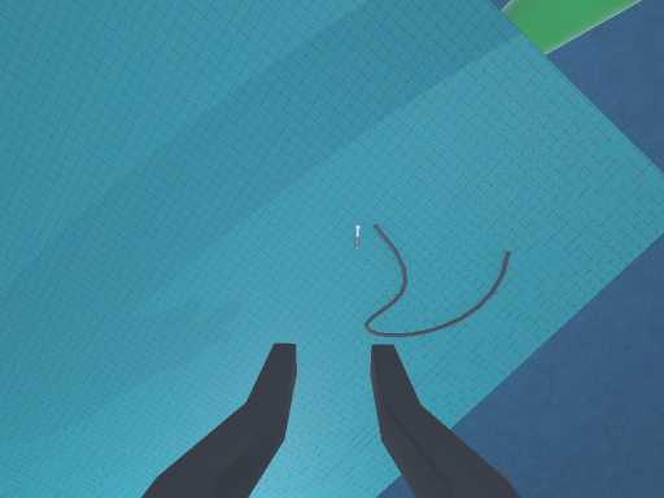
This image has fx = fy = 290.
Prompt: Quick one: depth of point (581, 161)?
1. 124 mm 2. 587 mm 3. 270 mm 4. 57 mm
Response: 3.

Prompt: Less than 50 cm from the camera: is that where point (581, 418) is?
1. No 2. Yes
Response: 1.

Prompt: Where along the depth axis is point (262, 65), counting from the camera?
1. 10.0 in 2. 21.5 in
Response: 1.

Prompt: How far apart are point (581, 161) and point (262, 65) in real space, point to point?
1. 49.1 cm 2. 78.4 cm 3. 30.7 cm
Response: 3.

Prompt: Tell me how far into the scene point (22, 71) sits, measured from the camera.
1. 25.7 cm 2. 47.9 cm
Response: 1.

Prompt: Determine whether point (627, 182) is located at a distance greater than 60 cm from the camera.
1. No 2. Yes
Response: 1.

